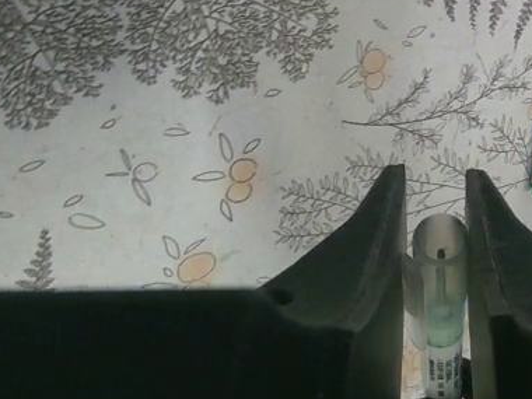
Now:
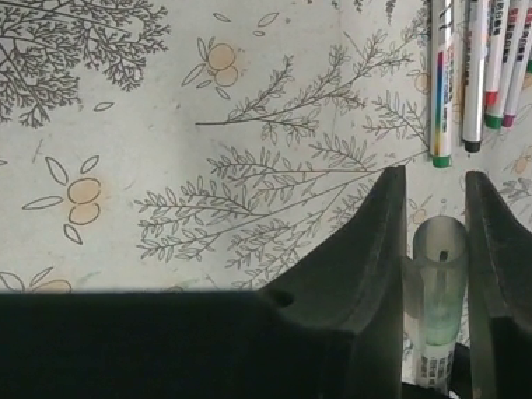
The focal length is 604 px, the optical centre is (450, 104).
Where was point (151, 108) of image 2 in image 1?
[310, 101]
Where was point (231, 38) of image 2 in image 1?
[384, 45]
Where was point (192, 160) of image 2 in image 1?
[333, 155]
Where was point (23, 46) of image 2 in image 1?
[222, 28]
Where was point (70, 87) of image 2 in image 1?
[251, 71]
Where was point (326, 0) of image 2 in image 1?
[467, 21]
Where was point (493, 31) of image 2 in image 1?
out of view
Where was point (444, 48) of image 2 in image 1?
out of view
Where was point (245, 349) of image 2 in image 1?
on the gripper
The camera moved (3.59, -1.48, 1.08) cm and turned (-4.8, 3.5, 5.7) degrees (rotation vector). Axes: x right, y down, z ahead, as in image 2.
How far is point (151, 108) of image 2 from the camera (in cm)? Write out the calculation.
Same point in image 1: (310, 101)
Lens distortion: small
With the camera's turn undone = (310, 101) rotated by (4.8, -3.5, -5.7) degrees = (268, 66)
Parallax in x = 268 − 151 = 117 px
Pixels from centre = 268 − 450 = -182 px
Depth = (focal length × move right − pixels from centre × move ahead) / parallax = (604 × 3.59 − (-182) × 1.08) / 117 = (2168.36 − (-196.56)) / 117 = 2364.92 / 117 = 20.2 cm
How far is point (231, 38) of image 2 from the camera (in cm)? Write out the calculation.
Same point in image 1: (384, 45)
Lens distortion: small
With the camera's turn undone = (384, 45) rotated by (4.8, -3.5, -5.7) degrees = (337, 2)
Parallax in x = 337 − 231 = 106 px
Pixels from centre = 337 − 450 = -113 px
Depth = (focal length × move right − pixels from centre × move ahead) / parallax = (604 × 3.59 − (-113) × 1.08) / 106 = (2168.36 − (-122.04)) / 106 = 2290.4 / 106 = 21.6 cm
